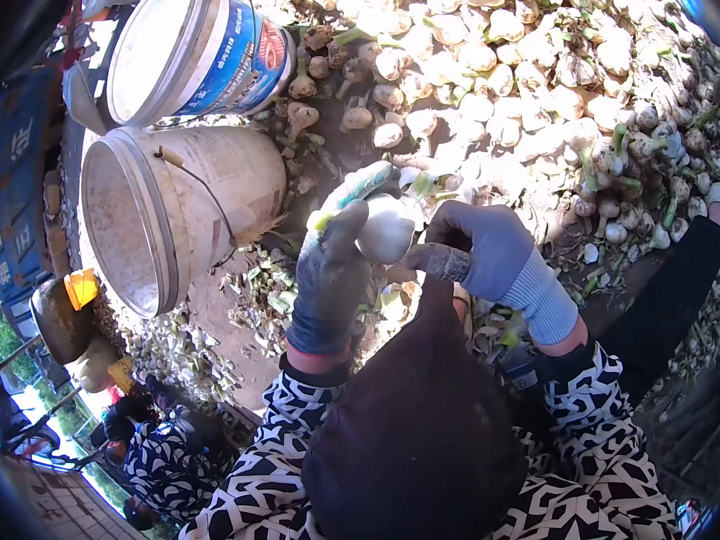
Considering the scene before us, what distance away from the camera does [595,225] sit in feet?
1.281

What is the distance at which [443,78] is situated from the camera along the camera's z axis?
34.3 cm

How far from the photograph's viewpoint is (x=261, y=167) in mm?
474

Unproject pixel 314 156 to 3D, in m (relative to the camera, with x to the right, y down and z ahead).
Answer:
(-0.094, -0.228, 0.523)

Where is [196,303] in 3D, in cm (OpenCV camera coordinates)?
(-58.8, 12.1, 86.9)

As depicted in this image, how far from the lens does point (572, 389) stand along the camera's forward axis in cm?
19.4

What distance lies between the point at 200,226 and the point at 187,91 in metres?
0.209

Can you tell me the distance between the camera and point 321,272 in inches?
8.48

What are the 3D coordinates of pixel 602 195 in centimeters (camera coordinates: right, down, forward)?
(42.8, -13.1, 33.7)

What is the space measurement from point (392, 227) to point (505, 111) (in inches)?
12.60

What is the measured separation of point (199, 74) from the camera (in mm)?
276

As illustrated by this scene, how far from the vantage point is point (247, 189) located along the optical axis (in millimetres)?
444

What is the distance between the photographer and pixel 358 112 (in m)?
0.425

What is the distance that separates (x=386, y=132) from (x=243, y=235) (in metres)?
0.304

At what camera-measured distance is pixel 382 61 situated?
341mm

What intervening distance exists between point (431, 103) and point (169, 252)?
48.1cm

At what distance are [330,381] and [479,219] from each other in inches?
8.74

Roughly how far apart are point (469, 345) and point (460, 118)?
443 mm
